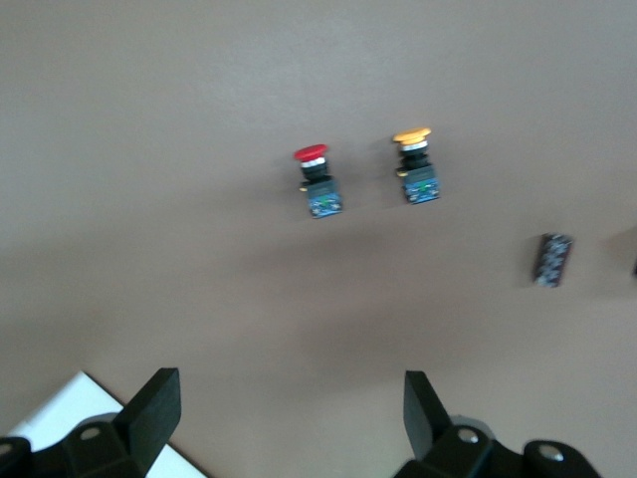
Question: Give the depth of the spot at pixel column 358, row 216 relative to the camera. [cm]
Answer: Depth: 47.0 centimeters.

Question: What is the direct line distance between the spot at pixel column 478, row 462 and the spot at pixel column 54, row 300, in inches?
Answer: Approximately 22.2 inches.

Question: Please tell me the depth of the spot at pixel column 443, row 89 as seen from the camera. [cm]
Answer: The camera is 42.7 centimeters from the spot at pixel column 443, row 89.

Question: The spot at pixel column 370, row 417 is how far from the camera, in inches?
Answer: Approximately 22.0 inches.

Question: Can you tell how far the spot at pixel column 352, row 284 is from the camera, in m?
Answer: Its depth is about 0.496 meters.

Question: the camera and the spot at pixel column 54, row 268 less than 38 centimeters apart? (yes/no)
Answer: no

